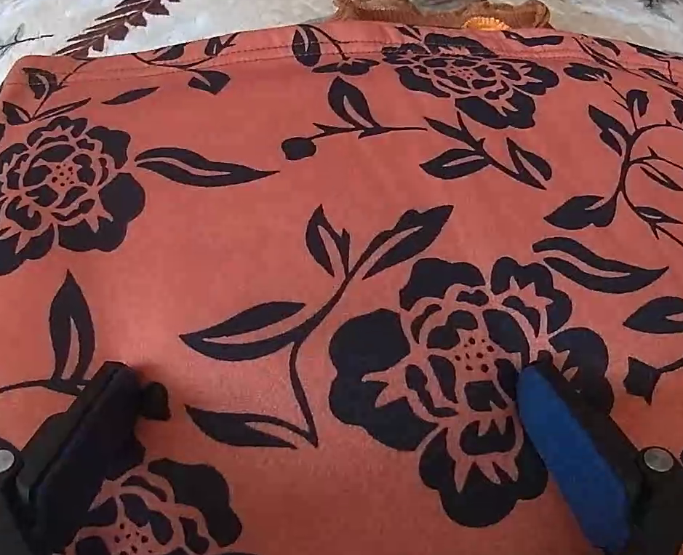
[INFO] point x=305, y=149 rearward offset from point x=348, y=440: 4.8 centimetres
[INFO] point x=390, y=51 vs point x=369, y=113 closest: Point x=369, y=113
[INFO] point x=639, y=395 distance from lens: 9.5 centimetres
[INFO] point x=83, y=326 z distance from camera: 10.9 centimetres
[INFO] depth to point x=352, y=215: 12.9 centimetres
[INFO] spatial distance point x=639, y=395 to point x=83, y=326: 15.0 centimetres
